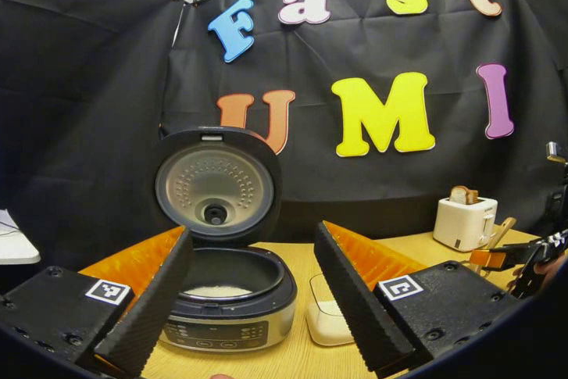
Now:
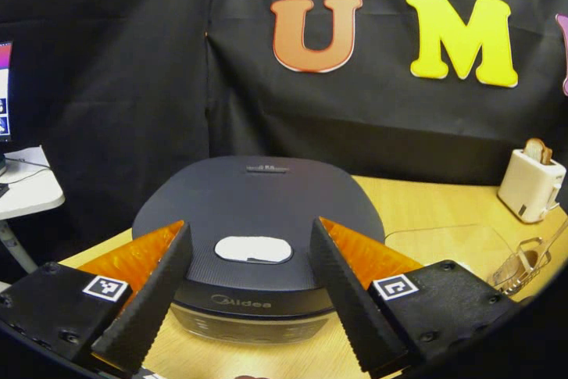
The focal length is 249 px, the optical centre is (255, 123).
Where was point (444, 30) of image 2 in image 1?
[365, 113]
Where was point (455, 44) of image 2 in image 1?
[374, 123]
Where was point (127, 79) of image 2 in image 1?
[89, 160]
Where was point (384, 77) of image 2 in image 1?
[314, 161]
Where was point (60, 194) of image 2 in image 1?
[36, 254]
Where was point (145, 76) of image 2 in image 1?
[105, 159]
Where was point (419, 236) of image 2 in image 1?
hidden
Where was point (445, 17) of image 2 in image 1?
[365, 101]
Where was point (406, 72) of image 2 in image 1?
[333, 154]
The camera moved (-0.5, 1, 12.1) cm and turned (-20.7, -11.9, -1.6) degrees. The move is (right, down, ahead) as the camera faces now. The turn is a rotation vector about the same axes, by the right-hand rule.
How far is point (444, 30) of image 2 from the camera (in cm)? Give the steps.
Same point in image 1: (365, 113)
Lens distortion: too large to triangulate
Depth by eye: about 47.3 cm
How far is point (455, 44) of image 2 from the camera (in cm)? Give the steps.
Same point in image 1: (374, 123)
Lens distortion: too large to triangulate
Depth by eye: about 46.4 cm
